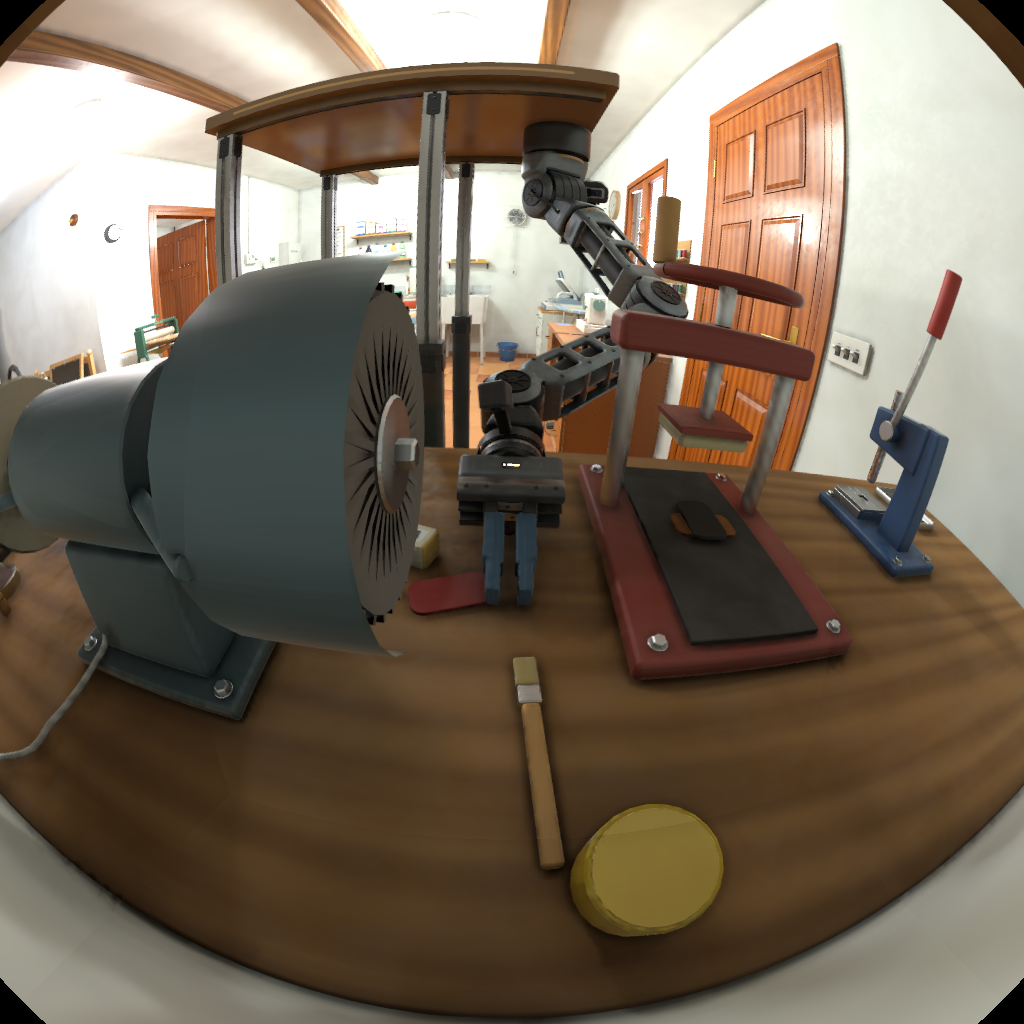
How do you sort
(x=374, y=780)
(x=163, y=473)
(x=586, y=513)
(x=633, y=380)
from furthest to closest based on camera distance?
(x=586, y=513) → (x=633, y=380) → (x=374, y=780) → (x=163, y=473)

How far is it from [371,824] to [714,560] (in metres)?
0.35

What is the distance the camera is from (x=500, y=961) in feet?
0.38

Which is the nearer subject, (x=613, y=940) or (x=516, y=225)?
(x=613, y=940)

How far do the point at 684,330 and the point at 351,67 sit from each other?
9.491 ft

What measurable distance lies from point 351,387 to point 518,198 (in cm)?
572.3

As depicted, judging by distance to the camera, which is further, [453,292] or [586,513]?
[453,292]

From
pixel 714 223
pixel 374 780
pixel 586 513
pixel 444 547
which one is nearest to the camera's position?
pixel 374 780

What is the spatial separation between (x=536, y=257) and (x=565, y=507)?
5374 millimetres

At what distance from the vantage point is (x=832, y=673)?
265mm

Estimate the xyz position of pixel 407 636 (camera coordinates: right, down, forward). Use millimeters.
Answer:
(-80, 95, 304)

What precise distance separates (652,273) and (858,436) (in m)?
0.74

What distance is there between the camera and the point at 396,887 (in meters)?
0.15

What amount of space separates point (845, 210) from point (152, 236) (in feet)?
14.31

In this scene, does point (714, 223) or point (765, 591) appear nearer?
point (765, 591)

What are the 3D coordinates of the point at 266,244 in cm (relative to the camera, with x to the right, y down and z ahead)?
(-298.4, -325.1, 372.4)

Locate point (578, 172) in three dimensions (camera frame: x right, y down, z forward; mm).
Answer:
(146, -747, 698)

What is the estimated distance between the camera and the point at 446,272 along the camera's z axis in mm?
4815

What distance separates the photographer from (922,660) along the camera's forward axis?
257 mm

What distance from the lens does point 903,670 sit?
0.829 ft

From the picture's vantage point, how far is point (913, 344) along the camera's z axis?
58.8cm

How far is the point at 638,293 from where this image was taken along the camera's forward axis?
1.891 ft

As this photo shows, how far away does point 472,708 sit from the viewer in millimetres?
254
